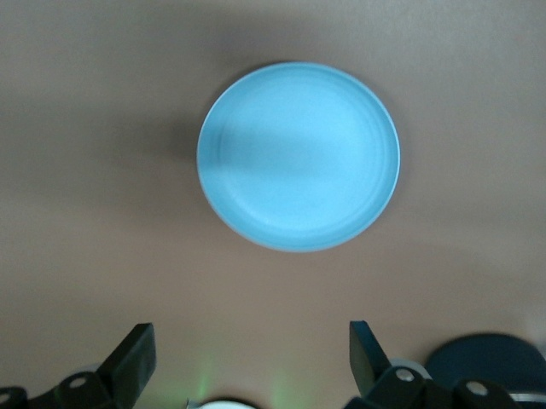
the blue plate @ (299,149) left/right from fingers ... right 37 mm
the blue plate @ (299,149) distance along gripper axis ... 185 mm
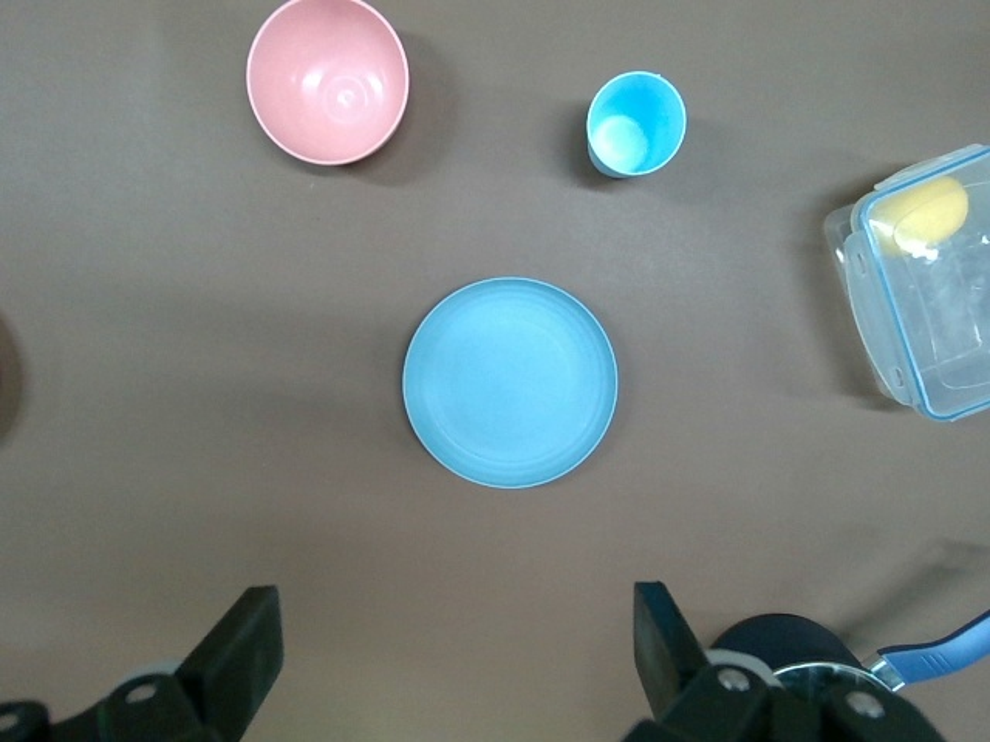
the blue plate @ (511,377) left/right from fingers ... right 26 mm
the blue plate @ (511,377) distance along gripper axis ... 412 mm
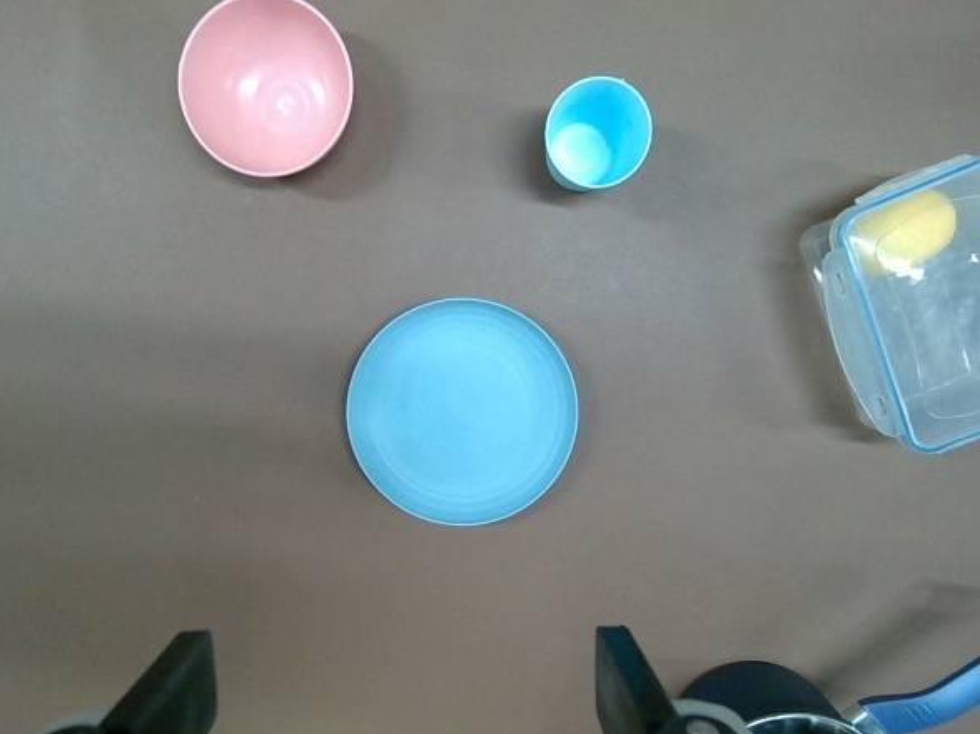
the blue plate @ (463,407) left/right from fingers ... right 26 mm
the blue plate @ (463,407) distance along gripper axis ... 412 mm
